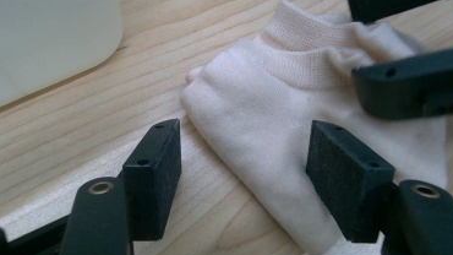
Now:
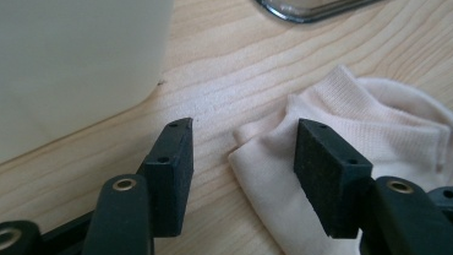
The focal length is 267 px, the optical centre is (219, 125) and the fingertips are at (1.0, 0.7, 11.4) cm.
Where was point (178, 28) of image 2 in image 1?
[142, 2]
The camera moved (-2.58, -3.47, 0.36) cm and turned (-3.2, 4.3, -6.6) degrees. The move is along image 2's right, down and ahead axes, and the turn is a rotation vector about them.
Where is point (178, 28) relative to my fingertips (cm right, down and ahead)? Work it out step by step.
In image 1: (142, 2)
Lens distortion: small
Corrected for the turn = (142, 2) rotated by (3.2, -4.3, 6.6) degrees = (134, -29)
Disparity in y = -29 - 28 = -57 px
Pixels from centre = -29 - 125 = -154 px
Depth = (focal length * move down - pixels from centre * move ahead) / disparity = (267 * (-3.47) - (-154) * 0.36) / (-57) = (-926.49 - (-55.44)) / (-57) = -871.05 / (-57) = 15.3 cm
Right of the camera = (x - centre x) * depth / focal length = (178 - 219) * 15.3 / 267 = -2.3 cm
Down from the camera = (y - centre y) * depth / focal length = (28 - 125) * 15.3 / 267 = -5.6 cm
From the fingertips = (right, down, depth) - fingertips = (-2.3, -5.6, 15.3) - (1.0, 0.7, 11.4) = (-3.3, -6.3, 3.9) cm
Would the fingertips close on that exact spot? no
